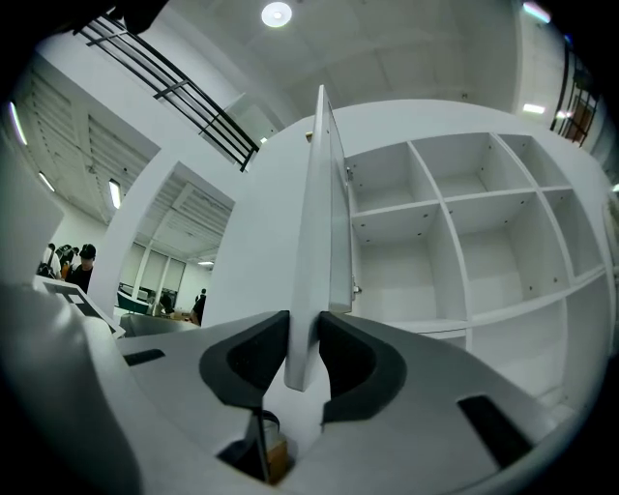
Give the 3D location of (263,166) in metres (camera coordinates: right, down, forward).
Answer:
(-0.540, -0.929, 1.619)

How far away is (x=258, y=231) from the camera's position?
107.0cm

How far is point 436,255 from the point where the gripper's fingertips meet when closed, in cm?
51.4

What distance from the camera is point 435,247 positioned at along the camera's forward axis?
15.38 inches

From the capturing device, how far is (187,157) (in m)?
1.087

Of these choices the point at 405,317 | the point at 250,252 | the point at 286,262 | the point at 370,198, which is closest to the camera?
the point at 405,317

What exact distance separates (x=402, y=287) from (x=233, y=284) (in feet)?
3.423

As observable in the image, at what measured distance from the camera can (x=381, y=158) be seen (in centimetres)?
53.0

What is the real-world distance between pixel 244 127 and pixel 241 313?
4060 millimetres

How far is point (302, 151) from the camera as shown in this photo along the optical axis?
1279mm

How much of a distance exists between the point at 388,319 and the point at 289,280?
0.484 meters

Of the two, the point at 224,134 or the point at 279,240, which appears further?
the point at 224,134

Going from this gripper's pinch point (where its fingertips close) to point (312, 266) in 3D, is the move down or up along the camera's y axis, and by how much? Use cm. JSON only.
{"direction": "up", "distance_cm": 3.6}

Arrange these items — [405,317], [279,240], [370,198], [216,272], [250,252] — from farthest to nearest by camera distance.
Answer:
[216,272], [250,252], [279,240], [370,198], [405,317]

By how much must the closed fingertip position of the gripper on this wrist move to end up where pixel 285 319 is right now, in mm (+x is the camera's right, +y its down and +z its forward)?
(-9, 1, -11)

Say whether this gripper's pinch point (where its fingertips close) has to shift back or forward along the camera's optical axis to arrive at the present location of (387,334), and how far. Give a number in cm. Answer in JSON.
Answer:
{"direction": "back", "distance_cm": 4.7}

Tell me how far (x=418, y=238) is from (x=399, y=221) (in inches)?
6.24

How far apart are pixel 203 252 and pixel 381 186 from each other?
15.835ft

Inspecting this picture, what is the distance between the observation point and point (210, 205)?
1.953 metres

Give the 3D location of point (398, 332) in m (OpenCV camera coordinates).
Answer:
(0.046, 0.045, 0.061)

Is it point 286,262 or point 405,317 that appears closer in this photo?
point 405,317

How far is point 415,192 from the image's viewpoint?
1.716 ft

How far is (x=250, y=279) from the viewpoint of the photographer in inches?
35.45

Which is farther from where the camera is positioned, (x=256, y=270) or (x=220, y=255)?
(x=220, y=255)

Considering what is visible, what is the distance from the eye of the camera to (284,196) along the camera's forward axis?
3.529ft

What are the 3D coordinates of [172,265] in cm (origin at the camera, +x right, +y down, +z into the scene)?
(-529.7, 87.3, 448.1)

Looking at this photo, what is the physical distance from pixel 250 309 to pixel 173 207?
2.249m
